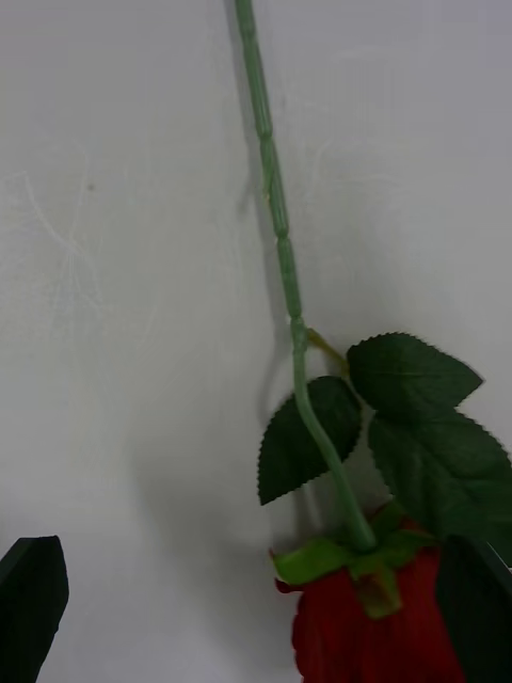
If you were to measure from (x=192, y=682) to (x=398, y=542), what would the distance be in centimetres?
10.9

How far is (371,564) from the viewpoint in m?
0.166

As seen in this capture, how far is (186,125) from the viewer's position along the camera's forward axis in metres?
0.143

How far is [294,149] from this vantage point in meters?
0.154

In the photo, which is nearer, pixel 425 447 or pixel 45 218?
pixel 45 218

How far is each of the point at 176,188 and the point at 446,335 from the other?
130 millimetres

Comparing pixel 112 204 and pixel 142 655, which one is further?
pixel 142 655

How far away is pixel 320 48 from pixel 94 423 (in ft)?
0.523

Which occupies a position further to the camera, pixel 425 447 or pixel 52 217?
pixel 425 447

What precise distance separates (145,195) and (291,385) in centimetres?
9.0

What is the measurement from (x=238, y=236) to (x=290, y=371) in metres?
0.057

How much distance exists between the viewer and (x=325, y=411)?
16.9 centimetres

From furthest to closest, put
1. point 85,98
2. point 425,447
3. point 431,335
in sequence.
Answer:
point 431,335, point 425,447, point 85,98

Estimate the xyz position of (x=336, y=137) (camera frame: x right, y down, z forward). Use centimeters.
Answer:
(3.1, -7.8, 15.8)

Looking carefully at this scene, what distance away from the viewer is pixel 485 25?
167mm

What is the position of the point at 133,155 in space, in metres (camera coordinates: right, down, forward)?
(-0.040, -0.063, 0.140)

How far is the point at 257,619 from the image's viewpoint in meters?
0.183

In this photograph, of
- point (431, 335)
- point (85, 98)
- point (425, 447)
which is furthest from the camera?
point (431, 335)

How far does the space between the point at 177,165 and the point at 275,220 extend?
0.040m

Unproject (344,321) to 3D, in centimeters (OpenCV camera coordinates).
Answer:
(3.7, -0.8, 17.1)

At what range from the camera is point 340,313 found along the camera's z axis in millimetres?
170

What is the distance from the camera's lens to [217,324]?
0.157m

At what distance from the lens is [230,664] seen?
18.4 centimetres
